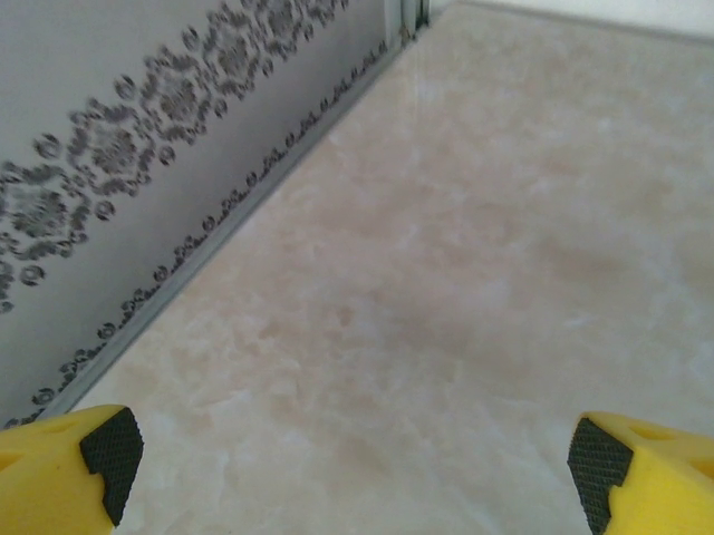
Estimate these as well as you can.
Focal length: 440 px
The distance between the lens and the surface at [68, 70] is twenty-four centimetres.
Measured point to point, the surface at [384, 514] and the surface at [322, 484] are three centimetres apart.
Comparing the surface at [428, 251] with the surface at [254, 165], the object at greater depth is the surface at [254, 165].
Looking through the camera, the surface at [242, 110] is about thirty-six centimetres away.
